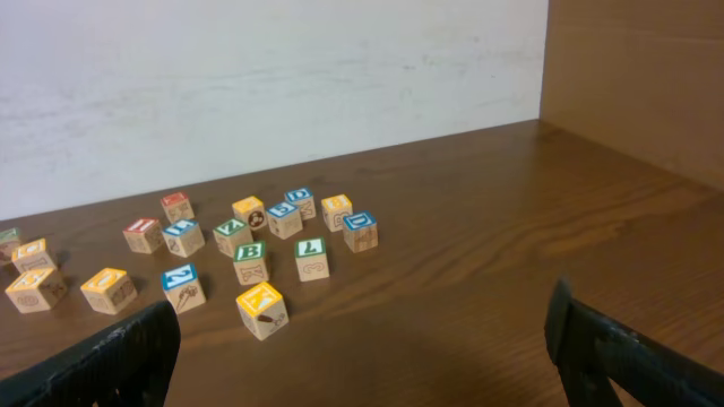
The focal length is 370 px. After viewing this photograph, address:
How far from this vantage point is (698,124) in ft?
1.54

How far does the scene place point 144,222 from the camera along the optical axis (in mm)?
434

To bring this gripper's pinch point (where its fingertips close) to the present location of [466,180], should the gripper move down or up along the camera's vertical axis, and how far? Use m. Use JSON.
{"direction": "up", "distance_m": 0.066}

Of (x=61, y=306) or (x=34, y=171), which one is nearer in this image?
(x=61, y=306)

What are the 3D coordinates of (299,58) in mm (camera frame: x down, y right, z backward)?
(-217, -89, -553)

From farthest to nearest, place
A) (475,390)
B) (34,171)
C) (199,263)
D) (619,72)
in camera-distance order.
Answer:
1. (619,72)
2. (34,171)
3. (199,263)
4. (475,390)

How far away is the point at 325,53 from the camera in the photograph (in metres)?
0.56

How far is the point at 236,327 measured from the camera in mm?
323

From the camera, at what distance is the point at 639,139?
21.53 inches

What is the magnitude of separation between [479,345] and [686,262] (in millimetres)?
233

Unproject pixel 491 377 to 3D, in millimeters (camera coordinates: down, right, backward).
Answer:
(125, 95, -261)

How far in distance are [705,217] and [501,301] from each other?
282mm

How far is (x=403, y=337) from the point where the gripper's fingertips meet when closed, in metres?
0.22

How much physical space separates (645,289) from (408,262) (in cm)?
21.0

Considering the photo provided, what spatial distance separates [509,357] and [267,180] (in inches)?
16.81

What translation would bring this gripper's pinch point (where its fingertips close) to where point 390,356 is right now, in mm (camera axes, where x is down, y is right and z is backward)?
(85, 25, -188)

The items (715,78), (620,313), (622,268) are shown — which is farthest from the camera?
(715,78)

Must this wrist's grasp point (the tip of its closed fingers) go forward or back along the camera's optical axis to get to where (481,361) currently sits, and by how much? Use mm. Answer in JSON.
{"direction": "forward", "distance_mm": 178}

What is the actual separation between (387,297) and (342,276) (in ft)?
0.18

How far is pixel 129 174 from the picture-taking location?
55.5cm

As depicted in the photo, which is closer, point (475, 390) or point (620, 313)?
point (475, 390)

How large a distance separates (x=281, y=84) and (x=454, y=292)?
1.324 ft

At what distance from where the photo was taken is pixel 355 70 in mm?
587

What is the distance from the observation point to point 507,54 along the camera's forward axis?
25.95 inches

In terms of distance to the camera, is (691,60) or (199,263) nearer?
(199,263)

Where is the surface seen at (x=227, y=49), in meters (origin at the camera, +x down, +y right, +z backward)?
(-0.218, -0.185, -0.520)

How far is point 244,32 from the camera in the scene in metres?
0.52
